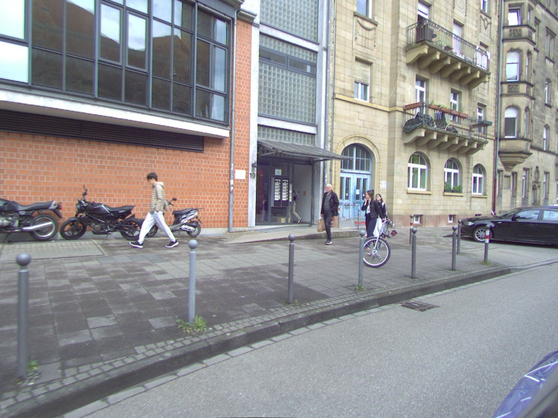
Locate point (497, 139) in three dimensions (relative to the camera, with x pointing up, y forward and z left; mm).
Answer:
(4403, 23559, -14219)

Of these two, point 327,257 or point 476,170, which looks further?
point 476,170

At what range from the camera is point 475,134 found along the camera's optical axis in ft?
68.2

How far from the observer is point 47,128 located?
27.6 ft

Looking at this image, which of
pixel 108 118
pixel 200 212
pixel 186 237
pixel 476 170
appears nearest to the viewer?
pixel 108 118

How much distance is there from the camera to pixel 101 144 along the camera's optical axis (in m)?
9.15

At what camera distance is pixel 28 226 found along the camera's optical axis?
7726mm

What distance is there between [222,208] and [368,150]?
8.08m

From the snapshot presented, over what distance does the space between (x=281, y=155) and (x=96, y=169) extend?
21.9 feet

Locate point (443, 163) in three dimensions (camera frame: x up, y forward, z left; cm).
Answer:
(232, 1890, -865)

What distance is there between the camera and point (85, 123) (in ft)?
29.4

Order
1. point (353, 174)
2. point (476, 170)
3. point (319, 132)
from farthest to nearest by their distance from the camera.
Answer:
1. point (476, 170)
2. point (353, 174)
3. point (319, 132)

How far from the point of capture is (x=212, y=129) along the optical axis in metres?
10.7

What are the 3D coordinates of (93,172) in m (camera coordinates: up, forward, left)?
(0.95, 9.07, 5.03)

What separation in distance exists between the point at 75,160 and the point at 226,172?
456 cm

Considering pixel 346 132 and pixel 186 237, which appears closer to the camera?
pixel 186 237

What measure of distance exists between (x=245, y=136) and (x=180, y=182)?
2.86m

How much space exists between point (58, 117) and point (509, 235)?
1541cm

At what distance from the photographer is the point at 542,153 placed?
2822 centimetres

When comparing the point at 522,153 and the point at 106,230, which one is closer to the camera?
the point at 106,230

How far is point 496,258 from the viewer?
31.4 ft

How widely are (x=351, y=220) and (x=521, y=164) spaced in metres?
17.8

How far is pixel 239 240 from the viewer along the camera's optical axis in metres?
9.92
